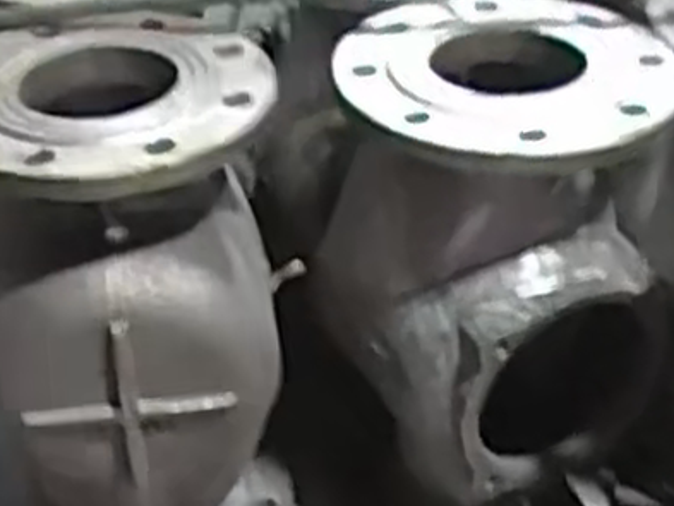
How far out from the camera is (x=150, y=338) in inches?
30.47

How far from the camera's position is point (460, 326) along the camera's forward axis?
2.576ft

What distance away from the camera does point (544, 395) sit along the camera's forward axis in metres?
0.854

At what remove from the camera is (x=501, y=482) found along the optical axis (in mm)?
863

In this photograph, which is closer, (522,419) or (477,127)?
(477,127)

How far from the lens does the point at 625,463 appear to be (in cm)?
104.4

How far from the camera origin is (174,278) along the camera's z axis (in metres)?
0.776

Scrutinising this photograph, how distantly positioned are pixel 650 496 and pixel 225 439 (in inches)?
14.60

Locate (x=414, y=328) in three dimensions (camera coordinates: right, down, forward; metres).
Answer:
(0.051, 0.050, 0.834)

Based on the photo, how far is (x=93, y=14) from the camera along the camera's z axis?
859 millimetres

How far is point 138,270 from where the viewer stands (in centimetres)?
75.2

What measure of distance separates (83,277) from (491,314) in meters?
0.250

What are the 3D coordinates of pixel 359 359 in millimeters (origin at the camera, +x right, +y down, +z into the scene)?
(16, 78, 919)

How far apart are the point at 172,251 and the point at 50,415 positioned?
13.0 cm

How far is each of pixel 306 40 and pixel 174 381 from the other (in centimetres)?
31.3

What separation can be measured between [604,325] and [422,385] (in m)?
0.124

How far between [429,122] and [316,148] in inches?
9.43

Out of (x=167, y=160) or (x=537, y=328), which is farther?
(x=537, y=328)

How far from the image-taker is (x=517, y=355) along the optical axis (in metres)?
0.831

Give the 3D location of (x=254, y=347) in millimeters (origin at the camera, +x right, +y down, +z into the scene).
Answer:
(-52, 60, 794)
